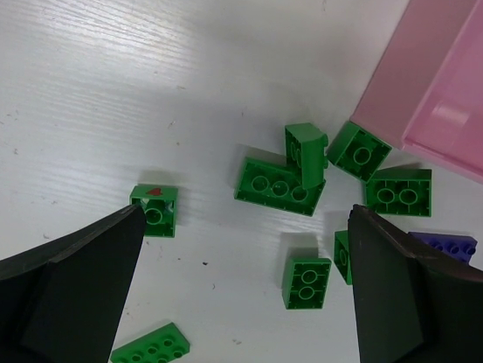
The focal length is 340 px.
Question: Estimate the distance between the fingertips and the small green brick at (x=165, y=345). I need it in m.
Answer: 0.207 metres

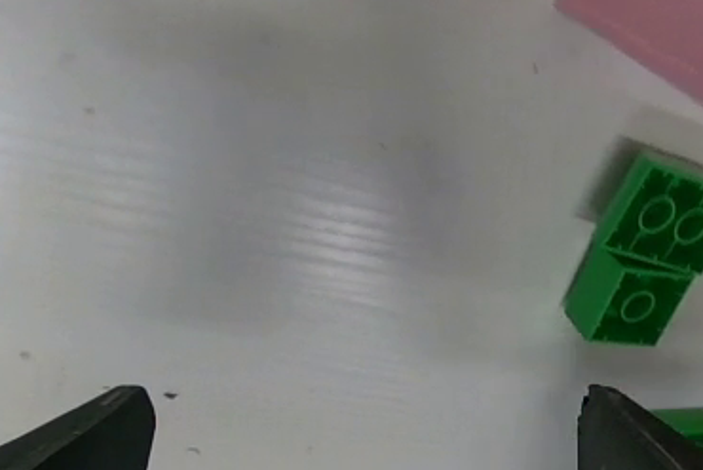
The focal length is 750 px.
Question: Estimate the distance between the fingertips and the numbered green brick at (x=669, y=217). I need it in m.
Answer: 0.149 metres

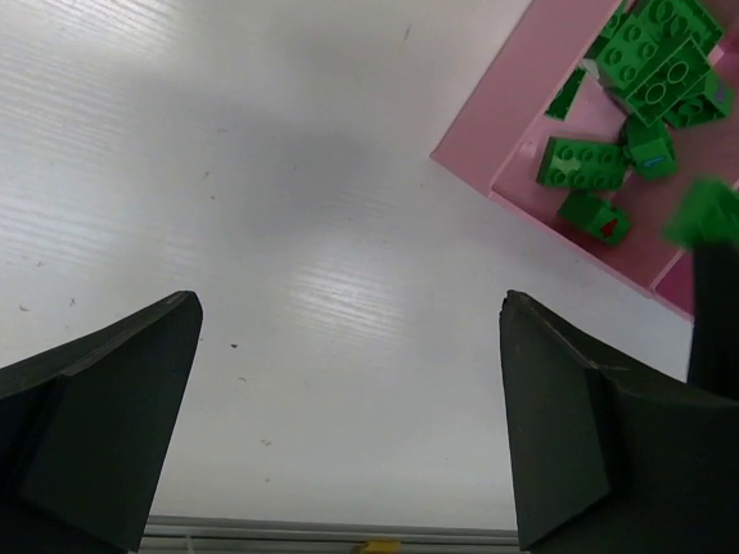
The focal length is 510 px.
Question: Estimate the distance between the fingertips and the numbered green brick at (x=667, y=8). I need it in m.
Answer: 0.293 metres

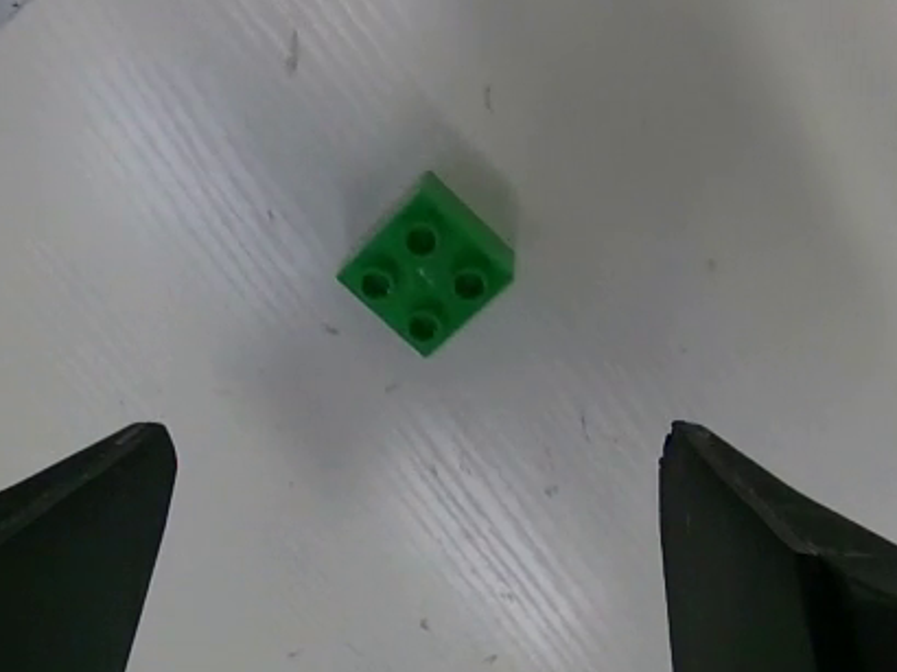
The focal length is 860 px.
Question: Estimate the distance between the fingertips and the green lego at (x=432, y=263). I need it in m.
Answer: 0.068 metres

